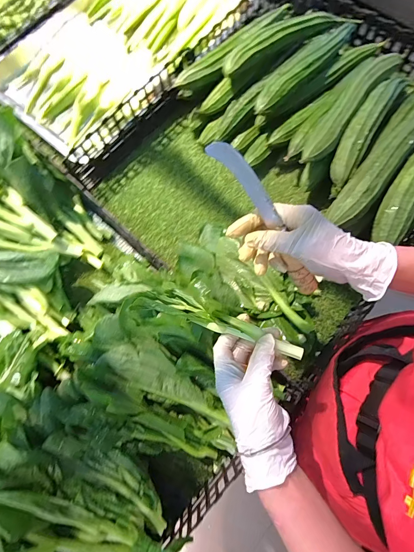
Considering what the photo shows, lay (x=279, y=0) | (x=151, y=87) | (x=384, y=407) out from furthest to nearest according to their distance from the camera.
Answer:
(x=279, y=0)
(x=151, y=87)
(x=384, y=407)

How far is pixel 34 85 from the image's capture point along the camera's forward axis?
82.9 cm

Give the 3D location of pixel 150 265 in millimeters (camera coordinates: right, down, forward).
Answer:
(-110, -19, 614)

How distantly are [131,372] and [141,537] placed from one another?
24.6 centimetres

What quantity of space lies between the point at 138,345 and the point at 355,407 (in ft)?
0.980

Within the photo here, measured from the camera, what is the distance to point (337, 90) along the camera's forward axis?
0.655 meters

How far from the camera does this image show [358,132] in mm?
554

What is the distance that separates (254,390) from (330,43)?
0.750 metres

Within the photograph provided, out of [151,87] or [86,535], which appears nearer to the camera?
[86,535]

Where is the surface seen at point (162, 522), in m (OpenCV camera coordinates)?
(-0.071, 0.395, 0.485)

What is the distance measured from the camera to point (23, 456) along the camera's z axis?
1.282 feet

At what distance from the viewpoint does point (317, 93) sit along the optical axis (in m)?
0.668

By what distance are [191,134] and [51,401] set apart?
0.615 meters

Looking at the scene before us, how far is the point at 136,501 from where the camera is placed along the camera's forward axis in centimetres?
48.2

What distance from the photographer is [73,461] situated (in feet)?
1.466

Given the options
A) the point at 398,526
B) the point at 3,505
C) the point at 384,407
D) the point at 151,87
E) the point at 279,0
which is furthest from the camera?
the point at 279,0

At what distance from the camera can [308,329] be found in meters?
0.533

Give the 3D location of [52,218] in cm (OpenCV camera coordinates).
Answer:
(-27.6, -10.2, 56.4)

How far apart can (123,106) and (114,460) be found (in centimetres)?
65.2

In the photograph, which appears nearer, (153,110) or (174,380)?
(174,380)

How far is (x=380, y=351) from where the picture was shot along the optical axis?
378 mm

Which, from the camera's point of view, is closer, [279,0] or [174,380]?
[174,380]

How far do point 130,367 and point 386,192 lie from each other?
0.526 meters
